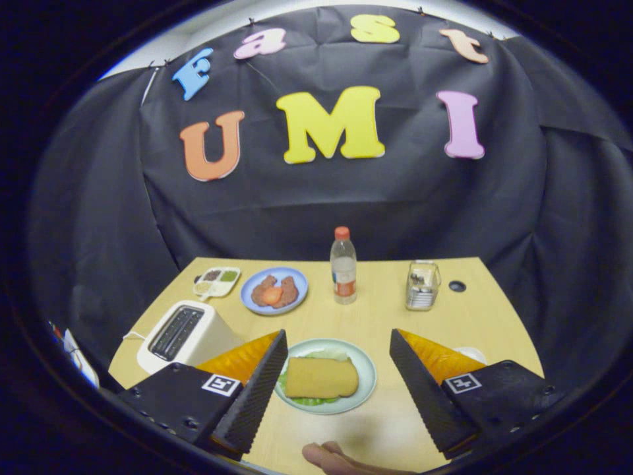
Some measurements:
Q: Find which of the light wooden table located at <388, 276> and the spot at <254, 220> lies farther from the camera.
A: The spot at <254, 220>.
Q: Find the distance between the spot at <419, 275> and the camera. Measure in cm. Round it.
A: ~47 centimeters.
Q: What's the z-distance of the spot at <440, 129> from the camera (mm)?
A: ~536 millimeters.
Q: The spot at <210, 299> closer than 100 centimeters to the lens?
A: Yes.
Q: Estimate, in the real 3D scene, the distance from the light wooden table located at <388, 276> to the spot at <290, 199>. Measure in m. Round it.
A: ~0.47 meters.
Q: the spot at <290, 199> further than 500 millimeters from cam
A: Yes.
